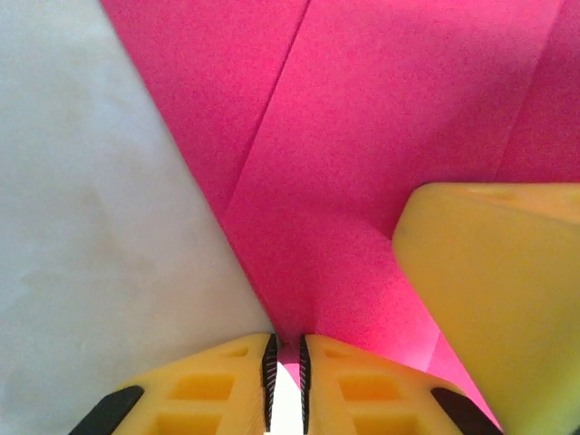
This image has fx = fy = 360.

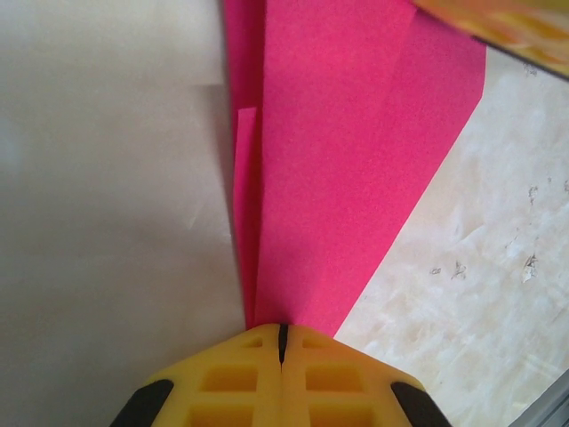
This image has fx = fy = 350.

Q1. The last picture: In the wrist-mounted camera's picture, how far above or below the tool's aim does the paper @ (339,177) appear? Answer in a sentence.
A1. In the tool frame, the up-or-down offset from the tool line to the paper @ (339,177) is 42 mm up.

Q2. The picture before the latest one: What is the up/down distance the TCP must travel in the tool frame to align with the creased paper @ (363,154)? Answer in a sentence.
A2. The up/down offset of the creased paper @ (363,154) from the tool axis, in the end effector's frame, is 51 mm up.

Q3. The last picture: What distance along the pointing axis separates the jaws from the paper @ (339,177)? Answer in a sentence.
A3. Measured along the approach axis, the fingertips are short of the paper @ (339,177) by 15 mm.

